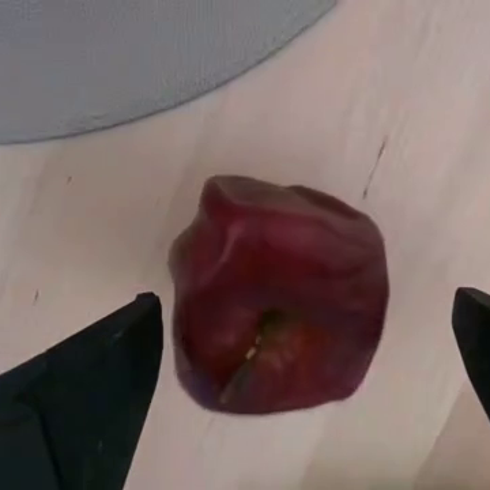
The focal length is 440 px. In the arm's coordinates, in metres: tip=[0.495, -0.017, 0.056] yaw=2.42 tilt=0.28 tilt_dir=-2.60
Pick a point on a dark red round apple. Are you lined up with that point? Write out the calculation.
Dark red round apple: pixel (279, 263)
Spot straight below the gripper: (301, 318)
Error right in the image: about -0.006 m
Error up in the image: about 0.015 m
Image right, in the arm's axes = (cos(yaw), sin(yaw)) = (cos(2.42), sin(2.42)) = (-0.751, 0.661)
Image up, in the arm's axes = (-sin(yaw), cos(yaw)) = (-0.661, -0.751)
Move = error right * image right + error up * image up = -0.006 * (-0.751, 0.661) + 0.015 * (-0.661, -0.751) = (-0.005, -0.015) m
Goal = tip + move = (0.495, -0.017) + (-0.005, -0.015) = (0.490, -0.032) m
Distance to move = sqrt((-0.005)^2 + (-0.015)^2) = 0.016 m
Lined up (within 0.02 m)? 0.016 < 0.02, so yes
